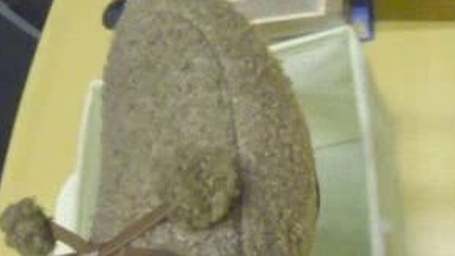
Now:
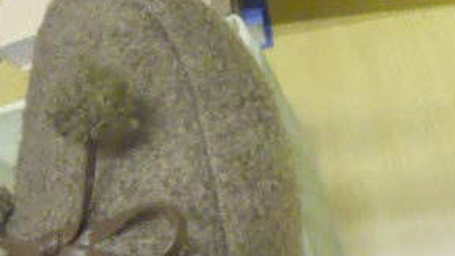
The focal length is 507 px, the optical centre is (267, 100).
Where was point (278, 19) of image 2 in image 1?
[382, 17]
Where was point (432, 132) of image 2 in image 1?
out of view
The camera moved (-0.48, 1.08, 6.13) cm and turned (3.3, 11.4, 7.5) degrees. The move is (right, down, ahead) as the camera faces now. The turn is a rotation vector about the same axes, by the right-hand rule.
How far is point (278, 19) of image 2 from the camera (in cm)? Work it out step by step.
Match in image 1: (382, 17)
Lens distortion: too large to triangulate
Estimated depth ≈ 42.5 cm
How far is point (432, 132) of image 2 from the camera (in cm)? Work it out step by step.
Match in image 1: out of view, so can't triangulate
Estimated depth ≈ 34.3 cm
